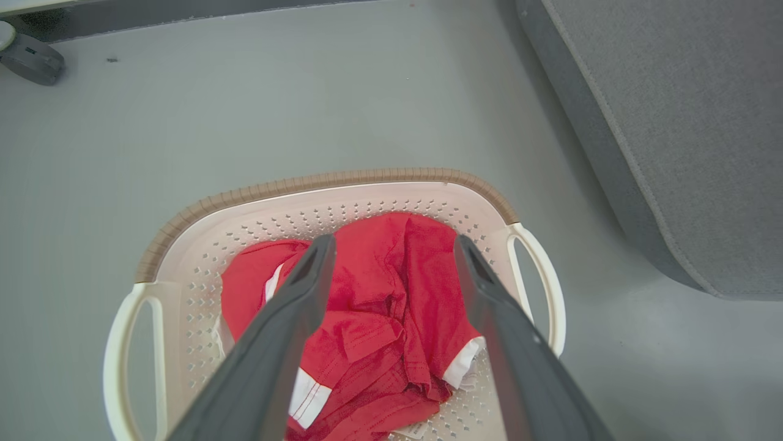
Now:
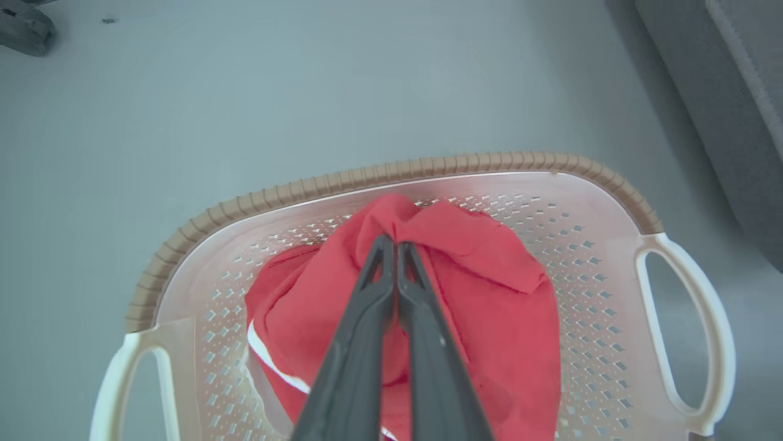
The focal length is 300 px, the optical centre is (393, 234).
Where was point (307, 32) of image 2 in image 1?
[281, 79]
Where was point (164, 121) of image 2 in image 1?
[157, 142]
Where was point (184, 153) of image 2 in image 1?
[172, 169]
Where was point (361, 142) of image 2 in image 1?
[322, 165]
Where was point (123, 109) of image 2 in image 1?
[121, 131]
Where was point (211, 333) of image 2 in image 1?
[192, 301]
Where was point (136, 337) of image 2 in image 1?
[141, 286]
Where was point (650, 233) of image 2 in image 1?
[511, 223]
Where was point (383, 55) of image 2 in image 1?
[342, 99]
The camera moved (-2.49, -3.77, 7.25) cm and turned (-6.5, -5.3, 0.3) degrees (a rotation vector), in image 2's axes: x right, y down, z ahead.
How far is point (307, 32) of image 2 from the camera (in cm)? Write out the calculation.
Match in image 1: (281, 79)
Lens distortion: small
Corrected for the turn = (281, 79) rotated by (6.5, 5.3, -0.3) degrees = (304, 39)
Shift in y = 39 - 32 = 7 px, too small to triangulate
Estimated depth: about 32.6 cm
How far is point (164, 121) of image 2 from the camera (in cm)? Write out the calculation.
Match in image 1: (157, 142)
Lens distortion: too large to triangulate
Estimated depth: about 30.1 cm
